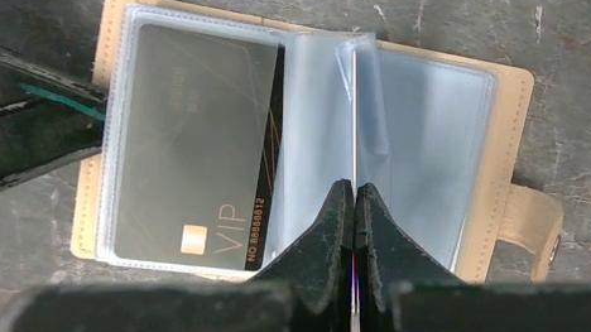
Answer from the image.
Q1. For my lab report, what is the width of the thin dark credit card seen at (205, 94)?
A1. 2.1 inches.

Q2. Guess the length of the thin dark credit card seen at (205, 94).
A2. 3.3 inches.

